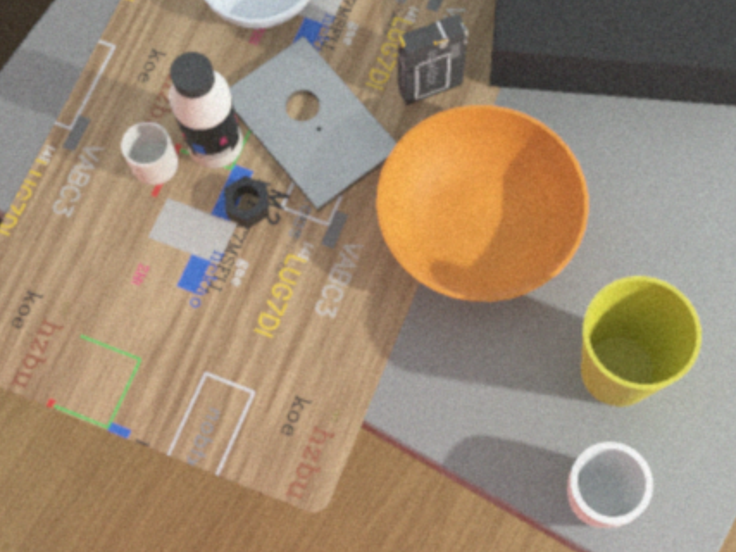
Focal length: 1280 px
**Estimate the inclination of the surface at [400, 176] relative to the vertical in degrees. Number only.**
33

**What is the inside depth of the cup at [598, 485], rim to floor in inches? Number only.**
2.2

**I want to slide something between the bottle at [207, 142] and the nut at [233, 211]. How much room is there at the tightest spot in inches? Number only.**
0.9

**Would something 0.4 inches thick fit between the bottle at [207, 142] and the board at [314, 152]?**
no

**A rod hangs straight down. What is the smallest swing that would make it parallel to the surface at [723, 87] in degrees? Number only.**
0

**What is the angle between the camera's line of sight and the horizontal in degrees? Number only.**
71

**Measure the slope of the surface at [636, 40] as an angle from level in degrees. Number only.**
0

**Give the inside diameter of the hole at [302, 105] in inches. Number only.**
1.1

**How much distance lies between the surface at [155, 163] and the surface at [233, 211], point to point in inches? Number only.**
2.6

